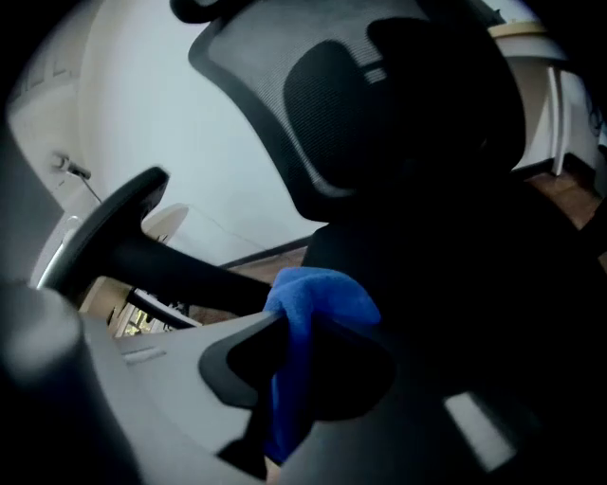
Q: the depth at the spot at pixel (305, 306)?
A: 94 millimeters
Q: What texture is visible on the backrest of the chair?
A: The backrest has a fine, see-through mesh texture.
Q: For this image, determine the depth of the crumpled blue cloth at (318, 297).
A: 101 millimeters
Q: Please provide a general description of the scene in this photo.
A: The photo is a wide-angle indoor view with dark, rounded corners, dominated by a black office chair with a mesh backrest and an armrest. In the foreground, a bright blue cloth is held at dark gripper jaws above a pale grey surface. A light-coloured wall and a brownish floor are visible behind the chair.
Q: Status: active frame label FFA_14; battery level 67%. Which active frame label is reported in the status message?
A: The reported active frame label is FFA_14.
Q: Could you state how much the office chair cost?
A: The price of the chair cannot be determined from the photo.
